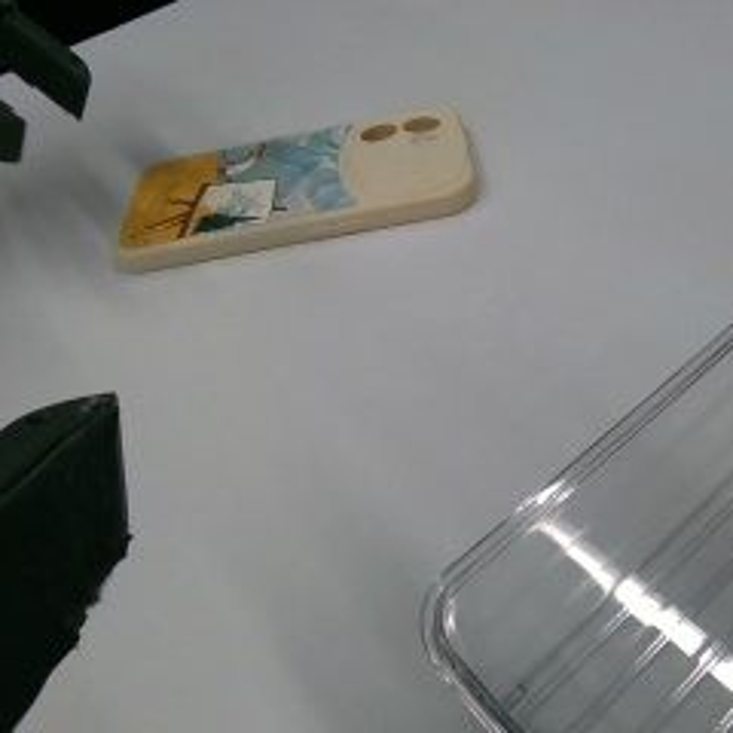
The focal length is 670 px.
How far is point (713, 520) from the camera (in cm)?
17.9
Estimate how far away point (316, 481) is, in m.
0.213
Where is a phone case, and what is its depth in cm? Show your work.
Pixel: (340, 178)
Edge pixels: (124, 220), (469, 155)
Size in the image = √((469 − 124)² + (220 − 155)²) = 351 px
Actual size ≈ 16.5 cm
Depth = focal length × actual size / size in the image = 670 × 16.5 / 351 = 31.5 cm
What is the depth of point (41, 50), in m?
0.271
